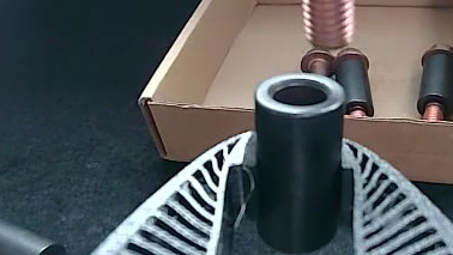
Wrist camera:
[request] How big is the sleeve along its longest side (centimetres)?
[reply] 4.0 cm
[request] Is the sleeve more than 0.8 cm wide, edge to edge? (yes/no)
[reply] Yes
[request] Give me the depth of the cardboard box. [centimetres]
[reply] 24.4 cm
